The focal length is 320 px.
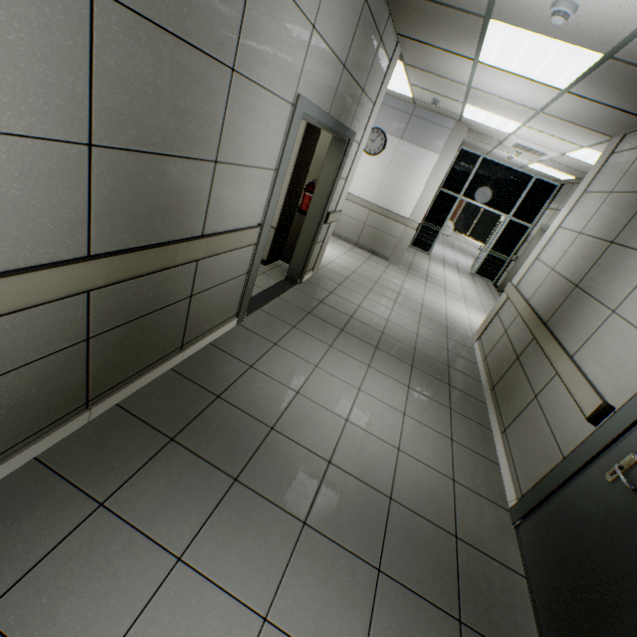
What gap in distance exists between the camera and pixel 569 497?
2.12 meters

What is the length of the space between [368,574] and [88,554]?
1451 mm

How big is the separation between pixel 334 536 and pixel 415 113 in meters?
7.92

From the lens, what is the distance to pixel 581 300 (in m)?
3.11

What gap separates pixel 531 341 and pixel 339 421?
2.49m

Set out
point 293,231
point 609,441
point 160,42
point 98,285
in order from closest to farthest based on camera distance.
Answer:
point 160,42 → point 98,285 → point 609,441 → point 293,231

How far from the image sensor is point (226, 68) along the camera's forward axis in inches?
67.5

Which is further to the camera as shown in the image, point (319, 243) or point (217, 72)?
point (319, 243)

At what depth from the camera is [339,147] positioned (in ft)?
13.2

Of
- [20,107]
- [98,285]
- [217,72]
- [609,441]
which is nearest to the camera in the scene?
[20,107]

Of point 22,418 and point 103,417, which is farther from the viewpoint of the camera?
point 103,417

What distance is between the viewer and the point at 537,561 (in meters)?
2.11

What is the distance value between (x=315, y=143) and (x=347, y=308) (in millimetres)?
2439

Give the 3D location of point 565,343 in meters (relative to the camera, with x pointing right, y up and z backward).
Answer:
(2.34, -0.24, -3.01)

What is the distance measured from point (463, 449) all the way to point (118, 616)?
280cm

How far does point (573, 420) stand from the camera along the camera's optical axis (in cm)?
244

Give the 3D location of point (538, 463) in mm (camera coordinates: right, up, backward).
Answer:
(1780, -1170, -2572)

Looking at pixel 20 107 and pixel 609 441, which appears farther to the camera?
pixel 609 441

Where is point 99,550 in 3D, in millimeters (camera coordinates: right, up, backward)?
(-1037, -1098, -1505)

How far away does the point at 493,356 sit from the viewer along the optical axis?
4.45 metres

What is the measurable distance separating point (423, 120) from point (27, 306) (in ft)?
25.9

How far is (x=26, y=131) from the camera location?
3.51 feet

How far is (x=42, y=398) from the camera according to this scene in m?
1.63
